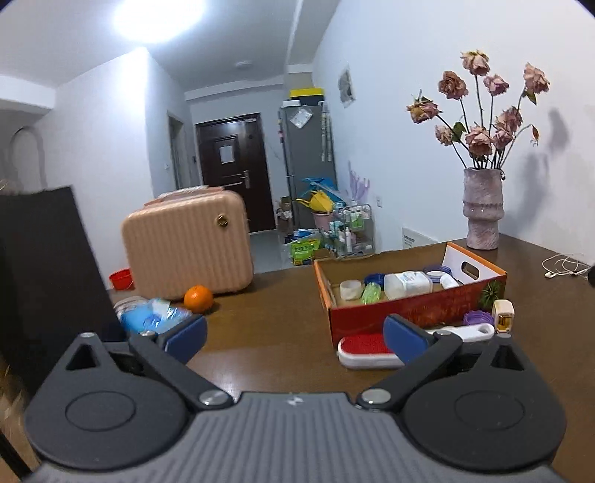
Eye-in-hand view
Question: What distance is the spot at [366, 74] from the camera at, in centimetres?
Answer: Around 174.9 centimetres

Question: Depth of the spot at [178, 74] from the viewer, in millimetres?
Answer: Around 3190 millimetres

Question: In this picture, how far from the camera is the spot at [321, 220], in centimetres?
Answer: Around 294.0 centimetres

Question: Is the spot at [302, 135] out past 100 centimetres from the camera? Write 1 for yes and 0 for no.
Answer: 1

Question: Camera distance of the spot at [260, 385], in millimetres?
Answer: Around 343 millimetres

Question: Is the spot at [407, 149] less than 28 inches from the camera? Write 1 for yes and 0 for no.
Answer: 0

